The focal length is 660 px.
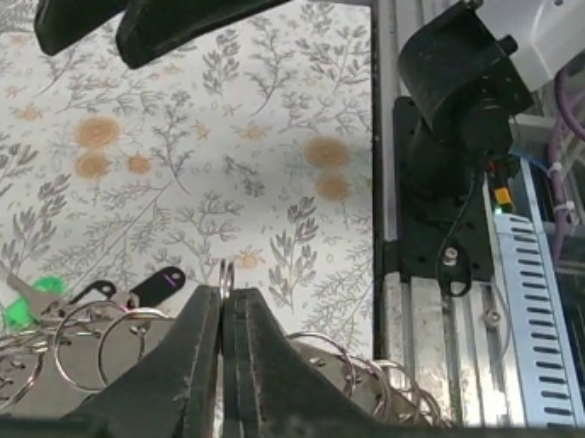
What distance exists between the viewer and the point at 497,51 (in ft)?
1.431

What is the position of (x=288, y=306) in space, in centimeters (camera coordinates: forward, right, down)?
(47.9, -0.4, 6.3)

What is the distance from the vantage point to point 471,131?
46.1cm

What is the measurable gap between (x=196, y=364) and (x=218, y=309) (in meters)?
0.029

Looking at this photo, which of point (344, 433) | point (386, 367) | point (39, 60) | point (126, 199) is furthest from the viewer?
point (39, 60)

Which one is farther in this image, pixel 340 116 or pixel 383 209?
pixel 340 116

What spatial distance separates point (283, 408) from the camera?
0.263 ft

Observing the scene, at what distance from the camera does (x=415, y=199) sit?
54.4 centimetres

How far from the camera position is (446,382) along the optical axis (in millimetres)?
455

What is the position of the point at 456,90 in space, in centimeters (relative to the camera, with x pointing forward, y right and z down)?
(44.7, 10.7, -8.5)

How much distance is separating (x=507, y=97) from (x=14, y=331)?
37.2 centimetres

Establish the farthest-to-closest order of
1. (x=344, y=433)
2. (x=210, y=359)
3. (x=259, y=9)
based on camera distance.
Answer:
(x=259, y=9), (x=210, y=359), (x=344, y=433)

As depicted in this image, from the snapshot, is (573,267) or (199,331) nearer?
(199,331)

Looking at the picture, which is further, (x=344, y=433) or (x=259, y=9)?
(x=259, y=9)

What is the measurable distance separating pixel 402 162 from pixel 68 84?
315 mm

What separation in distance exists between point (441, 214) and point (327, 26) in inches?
10.92

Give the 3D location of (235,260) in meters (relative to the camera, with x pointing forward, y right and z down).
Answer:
(0.500, -0.044, 0.031)

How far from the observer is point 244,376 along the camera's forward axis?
0.301 ft

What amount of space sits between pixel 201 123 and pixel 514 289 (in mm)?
296

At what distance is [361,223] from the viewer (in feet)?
1.761

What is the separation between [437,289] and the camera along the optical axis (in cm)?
50.2

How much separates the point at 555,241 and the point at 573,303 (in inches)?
2.26

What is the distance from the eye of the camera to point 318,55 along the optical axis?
671 millimetres
